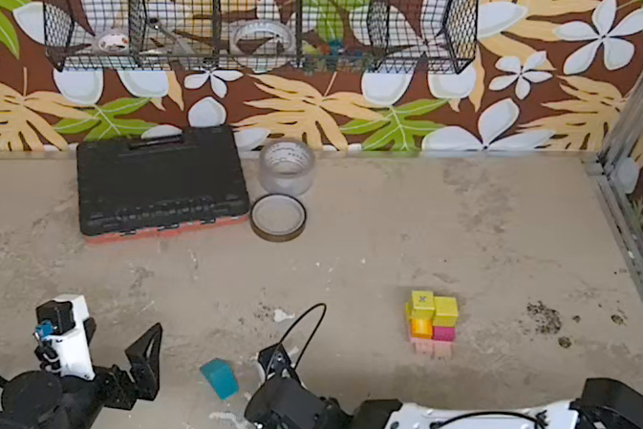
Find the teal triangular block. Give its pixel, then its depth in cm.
(222, 376), 96.0 cm
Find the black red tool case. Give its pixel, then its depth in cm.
(142, 185), 113.0 cm
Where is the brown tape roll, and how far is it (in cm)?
(279, 217), 114.2 cm
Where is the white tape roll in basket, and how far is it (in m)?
(258, 36), 1.008 m
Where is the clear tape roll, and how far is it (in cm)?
(287, 165), 121.2 cm
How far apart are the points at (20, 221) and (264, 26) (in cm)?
50.2
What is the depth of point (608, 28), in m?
1.070
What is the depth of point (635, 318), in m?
1.034
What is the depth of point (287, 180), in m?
1.167
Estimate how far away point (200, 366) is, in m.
0.971
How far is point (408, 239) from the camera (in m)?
1.118
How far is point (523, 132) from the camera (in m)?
1.236
